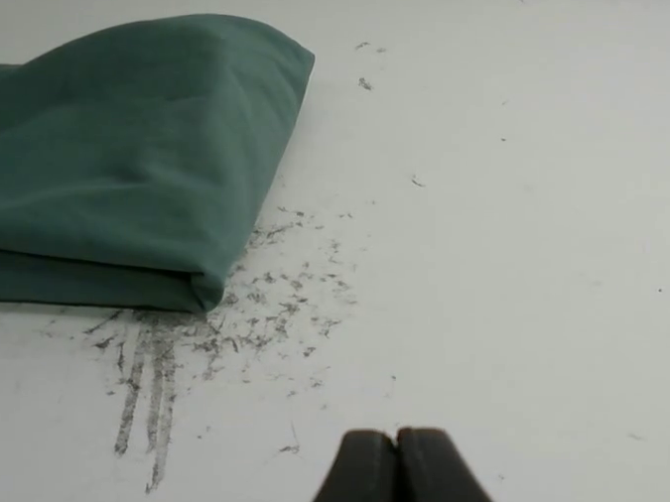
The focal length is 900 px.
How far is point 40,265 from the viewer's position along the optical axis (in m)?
0.383

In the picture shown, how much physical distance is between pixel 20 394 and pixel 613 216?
0.283 metres

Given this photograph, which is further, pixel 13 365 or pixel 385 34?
pixel 385 34

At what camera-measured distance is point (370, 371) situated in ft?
1.148

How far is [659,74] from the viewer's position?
58.2 cm

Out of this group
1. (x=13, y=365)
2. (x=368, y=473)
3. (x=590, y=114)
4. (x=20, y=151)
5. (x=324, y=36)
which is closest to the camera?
(x=368, y=473)

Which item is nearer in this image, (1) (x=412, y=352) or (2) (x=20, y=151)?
(1) (x=412, y=352)

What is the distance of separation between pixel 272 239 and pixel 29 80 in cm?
16.4

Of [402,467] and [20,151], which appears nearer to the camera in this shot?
[402,467]

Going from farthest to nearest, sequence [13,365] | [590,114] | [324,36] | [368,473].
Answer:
1. [324,36]
2. [590,114]
3. [13,365]
4. [368,473]

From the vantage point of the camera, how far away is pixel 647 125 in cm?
52.4

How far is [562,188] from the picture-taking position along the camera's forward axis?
18.29 inches

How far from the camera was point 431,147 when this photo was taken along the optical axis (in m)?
0.507

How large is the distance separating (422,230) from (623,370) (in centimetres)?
12.6

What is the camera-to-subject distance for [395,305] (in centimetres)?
38.6

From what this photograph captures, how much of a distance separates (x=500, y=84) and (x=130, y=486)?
1.217 feet

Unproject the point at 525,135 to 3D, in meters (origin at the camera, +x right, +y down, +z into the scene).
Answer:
(0.110, -0.067, 0.517)

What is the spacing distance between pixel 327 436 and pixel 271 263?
11.4 cm

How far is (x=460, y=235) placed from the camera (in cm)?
43.0

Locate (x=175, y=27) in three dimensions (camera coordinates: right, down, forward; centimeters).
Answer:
(-8.2, -11.5, 46.8)

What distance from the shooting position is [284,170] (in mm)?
489

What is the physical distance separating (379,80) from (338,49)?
63mm

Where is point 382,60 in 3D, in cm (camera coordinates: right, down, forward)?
(3.3, -13.0, 61.4)
